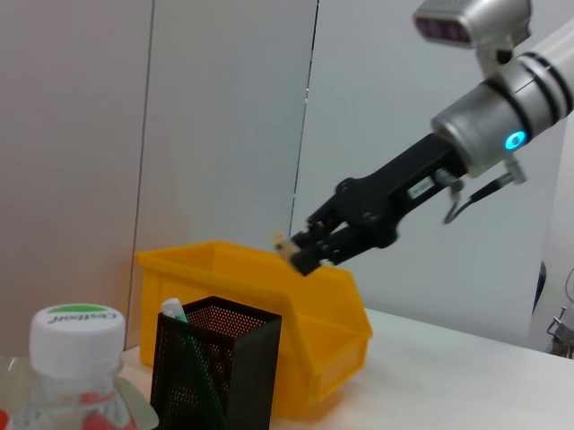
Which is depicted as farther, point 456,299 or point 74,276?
point 456,299

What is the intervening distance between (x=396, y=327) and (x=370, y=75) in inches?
15.96

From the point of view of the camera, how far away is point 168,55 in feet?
1.92

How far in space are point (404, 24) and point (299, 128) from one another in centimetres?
23.3

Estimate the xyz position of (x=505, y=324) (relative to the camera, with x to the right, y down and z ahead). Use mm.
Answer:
(346, 166, 850)

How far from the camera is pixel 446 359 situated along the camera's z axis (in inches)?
27.32

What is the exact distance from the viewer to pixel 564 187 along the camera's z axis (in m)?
2.36

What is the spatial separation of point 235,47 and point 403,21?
0.32m

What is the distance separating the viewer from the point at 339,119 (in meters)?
0.92

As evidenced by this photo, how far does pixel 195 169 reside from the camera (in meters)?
0.67

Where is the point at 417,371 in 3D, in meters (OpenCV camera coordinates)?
(0.160, 0.182, 0.647)

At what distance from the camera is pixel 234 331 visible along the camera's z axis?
0.46m

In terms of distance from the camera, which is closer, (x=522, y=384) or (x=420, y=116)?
(x=522, y=384)

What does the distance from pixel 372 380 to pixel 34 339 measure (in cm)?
47.7

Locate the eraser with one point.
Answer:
(284, 240)

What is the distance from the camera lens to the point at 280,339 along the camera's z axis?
1.563 feet

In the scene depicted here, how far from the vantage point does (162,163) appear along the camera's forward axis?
0.61 metres

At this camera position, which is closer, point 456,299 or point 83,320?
point 83,320
